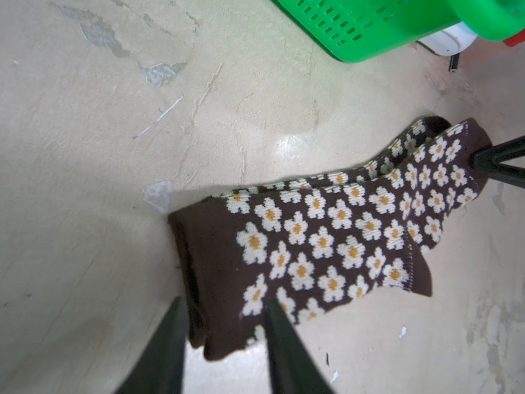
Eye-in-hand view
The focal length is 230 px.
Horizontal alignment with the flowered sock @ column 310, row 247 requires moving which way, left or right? Should be right.
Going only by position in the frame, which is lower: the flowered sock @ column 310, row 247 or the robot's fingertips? The robot's fingertips are lower in the frame.
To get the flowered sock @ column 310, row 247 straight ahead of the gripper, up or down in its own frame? It's down.
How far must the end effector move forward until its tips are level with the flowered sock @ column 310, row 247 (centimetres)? 6.0 cm in the pointing direction.
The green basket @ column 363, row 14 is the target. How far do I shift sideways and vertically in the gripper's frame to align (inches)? Move the gripper 3.5 in to the right and 4.3 in up.
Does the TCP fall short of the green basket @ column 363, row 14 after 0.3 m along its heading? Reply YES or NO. NO
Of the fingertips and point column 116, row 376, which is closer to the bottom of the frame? Point column 116, row 376 is nearer the bottom of the frame than the fingertips.
